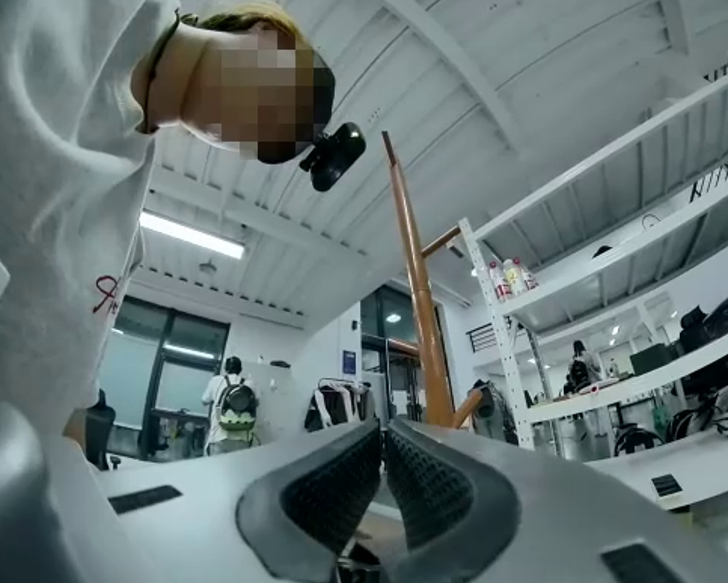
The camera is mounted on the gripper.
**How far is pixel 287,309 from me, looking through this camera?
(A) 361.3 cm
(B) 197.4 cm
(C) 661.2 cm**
(A) 361.3 cm

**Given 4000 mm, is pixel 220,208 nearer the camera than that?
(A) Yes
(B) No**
(A) Yes

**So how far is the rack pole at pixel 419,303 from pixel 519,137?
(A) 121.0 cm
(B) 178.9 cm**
(B) 178.9 cm

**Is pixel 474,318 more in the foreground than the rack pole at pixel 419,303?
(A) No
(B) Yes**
(A) No

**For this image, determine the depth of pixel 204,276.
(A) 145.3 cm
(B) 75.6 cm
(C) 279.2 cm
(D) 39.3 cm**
(C) 279.2 cm

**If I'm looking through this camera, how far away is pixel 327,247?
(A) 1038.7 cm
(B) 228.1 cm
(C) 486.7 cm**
(B) 228.1 cm

